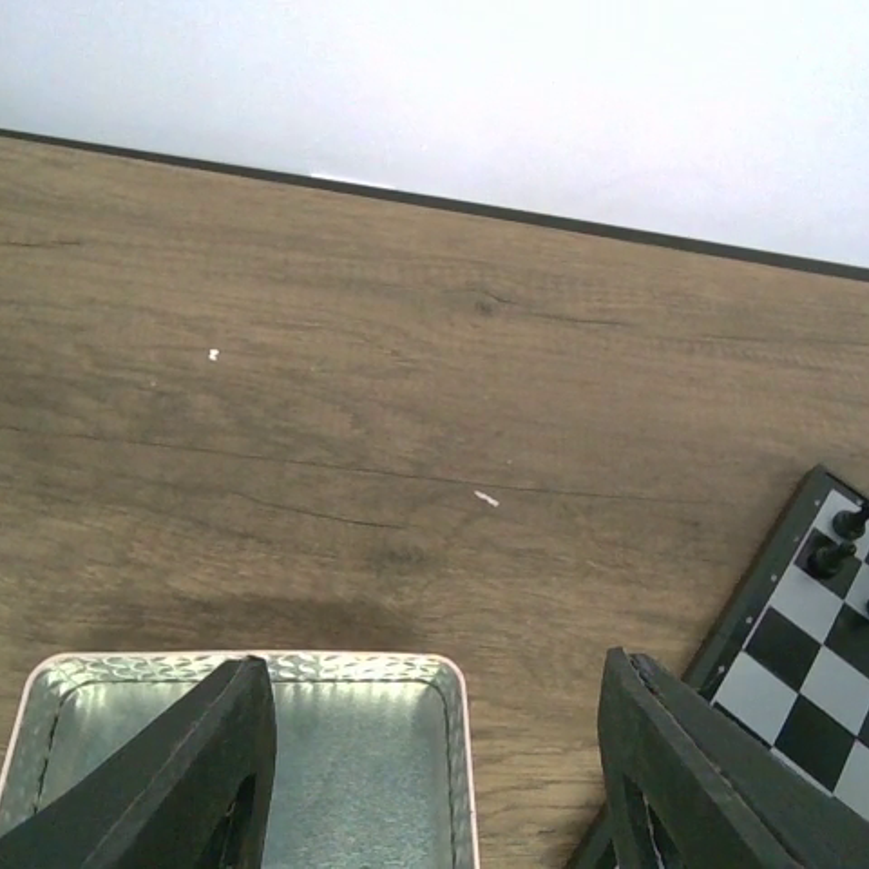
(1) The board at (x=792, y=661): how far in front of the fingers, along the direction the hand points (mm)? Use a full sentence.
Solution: Only counting the approach direction, the board at (x=792, y=661) is forward of the fingertip plane by 204 millimeters.
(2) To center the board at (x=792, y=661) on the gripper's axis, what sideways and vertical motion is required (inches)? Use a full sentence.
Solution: To line the gripper up with the board at (x=792, y=661) in its own frame, it should move 7.1 inches right and 7.0 inches down.
